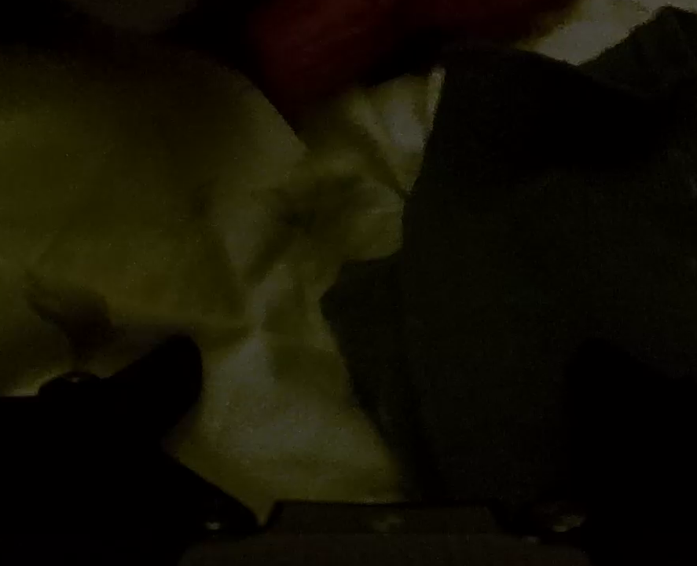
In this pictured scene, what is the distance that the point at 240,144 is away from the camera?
203mm

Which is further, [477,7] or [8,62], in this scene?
[477,7]

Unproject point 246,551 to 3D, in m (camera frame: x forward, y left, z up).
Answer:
(0.063, 0.012, -0.032)

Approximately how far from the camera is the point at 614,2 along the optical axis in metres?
0.265

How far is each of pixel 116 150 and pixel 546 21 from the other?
223mm

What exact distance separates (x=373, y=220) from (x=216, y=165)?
0.196 ft

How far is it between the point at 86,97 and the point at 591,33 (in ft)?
0.795

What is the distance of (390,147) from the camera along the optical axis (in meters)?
0.239

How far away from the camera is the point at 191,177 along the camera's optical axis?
0.577 feet

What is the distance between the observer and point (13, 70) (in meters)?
0.130

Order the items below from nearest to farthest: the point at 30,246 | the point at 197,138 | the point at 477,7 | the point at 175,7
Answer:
the point at 30,246 < the point at 175,7 < the point at 197,138 < the point at 477,7

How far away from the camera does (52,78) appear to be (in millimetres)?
139

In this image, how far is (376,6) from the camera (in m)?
0.218

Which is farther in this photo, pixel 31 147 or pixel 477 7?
pixel 477 7

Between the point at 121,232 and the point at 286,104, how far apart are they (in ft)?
0.372

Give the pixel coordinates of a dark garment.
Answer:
(694, 202)

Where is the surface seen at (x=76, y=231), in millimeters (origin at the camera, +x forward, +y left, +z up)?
(124, 63, 10)

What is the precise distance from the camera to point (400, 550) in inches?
2.43
